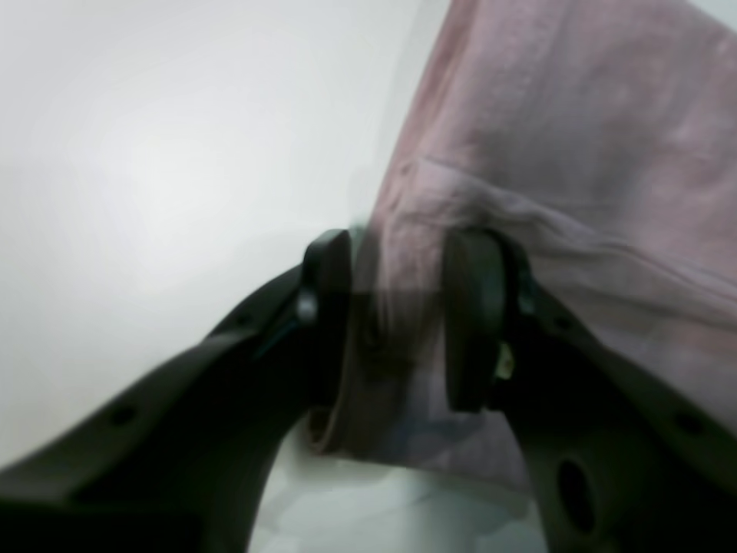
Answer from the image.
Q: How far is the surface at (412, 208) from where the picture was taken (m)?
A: 0.111 m
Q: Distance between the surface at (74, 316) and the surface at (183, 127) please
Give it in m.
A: 0.062 m
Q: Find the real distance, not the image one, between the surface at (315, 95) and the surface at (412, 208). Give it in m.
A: 0.042 m
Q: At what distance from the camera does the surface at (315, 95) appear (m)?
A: 0.118 m
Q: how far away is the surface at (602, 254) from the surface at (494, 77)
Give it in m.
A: 0.061 m
